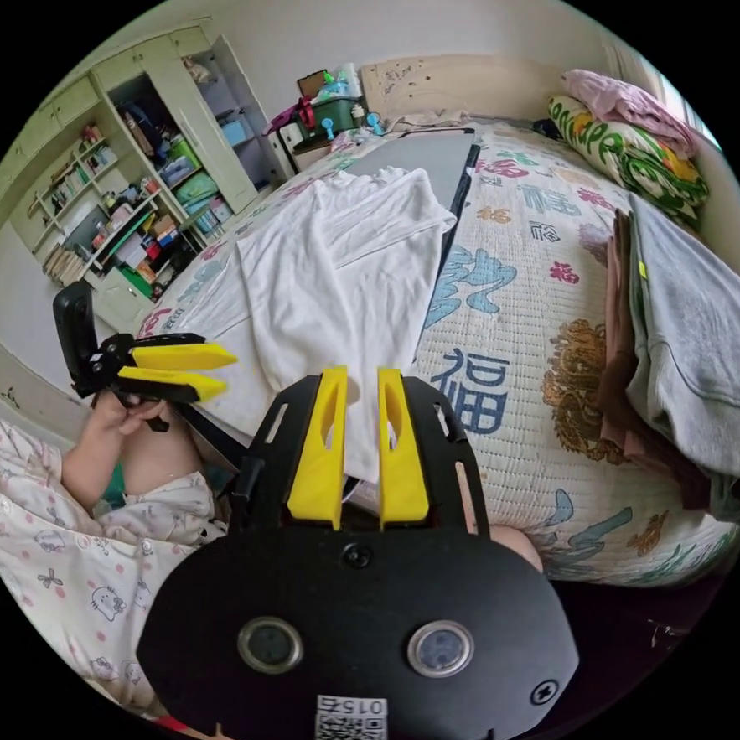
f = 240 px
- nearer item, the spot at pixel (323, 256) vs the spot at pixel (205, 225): the spot at pixel (323, 256)
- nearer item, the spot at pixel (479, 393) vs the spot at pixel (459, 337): the spot at pixel (479, 393)
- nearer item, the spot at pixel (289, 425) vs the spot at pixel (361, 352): the spot at pixel (289, 425)
